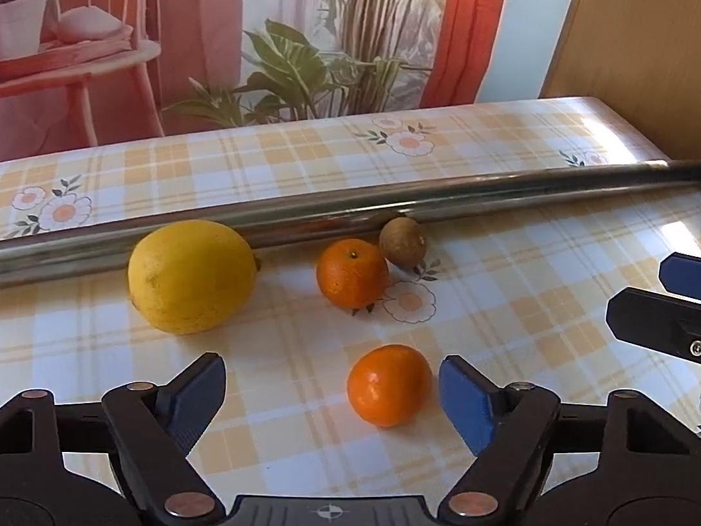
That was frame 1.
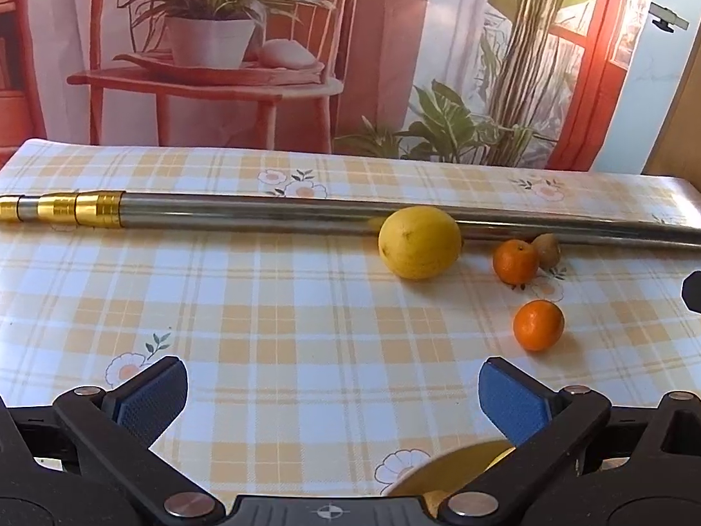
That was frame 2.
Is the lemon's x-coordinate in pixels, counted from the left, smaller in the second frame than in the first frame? no
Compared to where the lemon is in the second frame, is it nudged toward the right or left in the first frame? left
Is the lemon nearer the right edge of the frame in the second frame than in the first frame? yes
